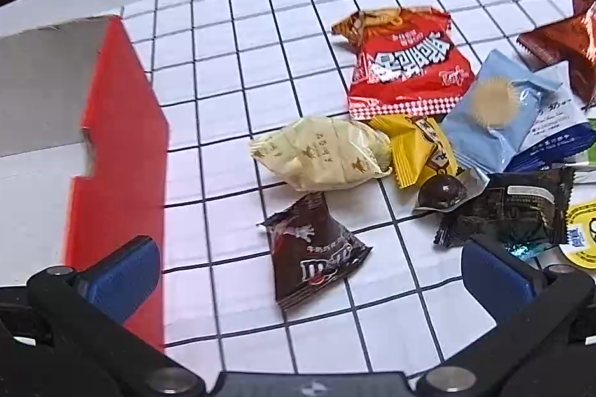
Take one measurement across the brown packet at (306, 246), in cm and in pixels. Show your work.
Physical span ≈ 4.9 cm
Opposite edges: (285, 209), (330, 286)
Span in pixels = sqrt((330 - 285)^2 + (286 - 209)^2) = 89 px
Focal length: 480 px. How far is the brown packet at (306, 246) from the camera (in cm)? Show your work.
Distance = focal length * physical span / span in pixels = 480 * 4.9 / 89 = 26.4 cm
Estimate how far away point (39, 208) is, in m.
0.310
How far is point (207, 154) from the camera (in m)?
0.333
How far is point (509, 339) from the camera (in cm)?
6.6
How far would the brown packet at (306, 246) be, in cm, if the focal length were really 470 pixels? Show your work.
Distance = focal length * physical span / span in pixels = 470 * 4.9 / 89 = 25.9 cm
